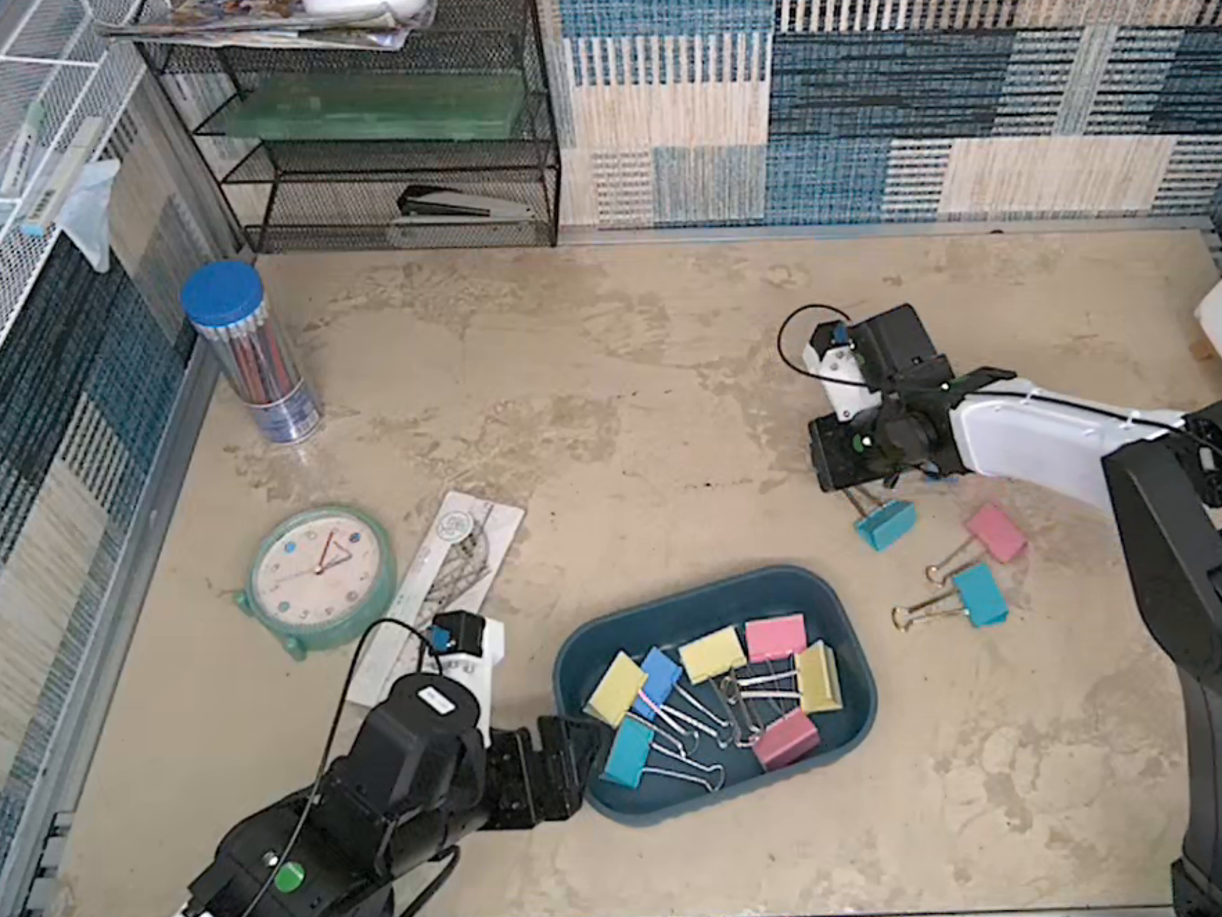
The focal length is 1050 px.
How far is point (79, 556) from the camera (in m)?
0.960
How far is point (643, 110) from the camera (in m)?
1.140
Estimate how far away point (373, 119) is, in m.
0.960
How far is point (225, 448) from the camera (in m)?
1.050
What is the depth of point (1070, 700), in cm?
88.6
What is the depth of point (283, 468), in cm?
103.8
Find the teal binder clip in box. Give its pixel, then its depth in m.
(632, 740), 0.846 m
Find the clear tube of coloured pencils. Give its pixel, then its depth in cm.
(223, 298), 92.9 cm
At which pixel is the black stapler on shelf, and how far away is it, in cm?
(416, 198), 111.9 cm
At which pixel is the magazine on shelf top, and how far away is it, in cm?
(376, 10), 80.7 cm
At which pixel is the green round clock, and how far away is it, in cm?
(323, 574), 93.6 cm
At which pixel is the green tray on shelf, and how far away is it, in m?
(406, 101), 0.987 m
